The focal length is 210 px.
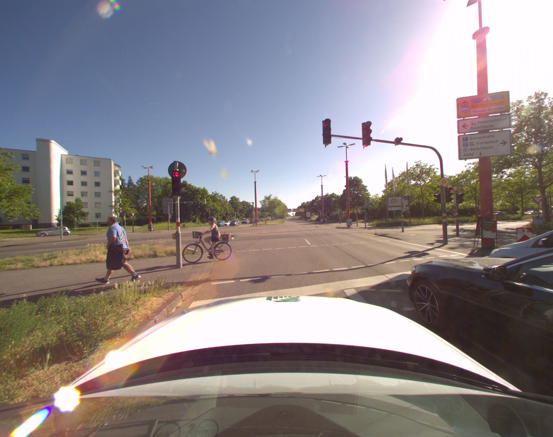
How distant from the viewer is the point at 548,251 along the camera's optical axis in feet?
5.60

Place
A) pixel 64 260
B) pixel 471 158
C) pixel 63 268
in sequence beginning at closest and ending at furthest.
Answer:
pixel 63 268 → pixel 64 260 → pixel 471 158

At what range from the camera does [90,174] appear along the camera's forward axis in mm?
54883

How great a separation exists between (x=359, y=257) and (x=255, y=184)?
42.3m

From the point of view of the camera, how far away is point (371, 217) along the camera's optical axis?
214ft

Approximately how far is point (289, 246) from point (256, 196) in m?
37.8

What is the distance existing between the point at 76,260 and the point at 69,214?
164ft

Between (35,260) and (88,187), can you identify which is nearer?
(35,260)

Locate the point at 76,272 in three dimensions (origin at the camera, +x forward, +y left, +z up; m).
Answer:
(6.77, 6.65, -1.77)

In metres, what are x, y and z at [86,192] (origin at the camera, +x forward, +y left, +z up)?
(54.33, 51.00, 6.51)

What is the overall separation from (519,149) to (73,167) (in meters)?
85.0

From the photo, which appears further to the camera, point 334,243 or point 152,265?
point 334,243

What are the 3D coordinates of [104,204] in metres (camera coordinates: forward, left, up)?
(56.08, 47.82, 3.49)

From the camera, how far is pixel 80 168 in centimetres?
5390

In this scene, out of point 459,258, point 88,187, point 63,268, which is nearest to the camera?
point 459,258

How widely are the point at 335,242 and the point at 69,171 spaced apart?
74578 mm

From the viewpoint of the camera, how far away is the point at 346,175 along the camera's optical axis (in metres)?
31.9

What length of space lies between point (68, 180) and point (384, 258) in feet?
243

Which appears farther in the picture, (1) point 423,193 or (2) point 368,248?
(1) point 423,193

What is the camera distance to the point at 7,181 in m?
39.1

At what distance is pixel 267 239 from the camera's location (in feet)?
49.9

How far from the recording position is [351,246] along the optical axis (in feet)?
36.5

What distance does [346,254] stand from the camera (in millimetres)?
8759
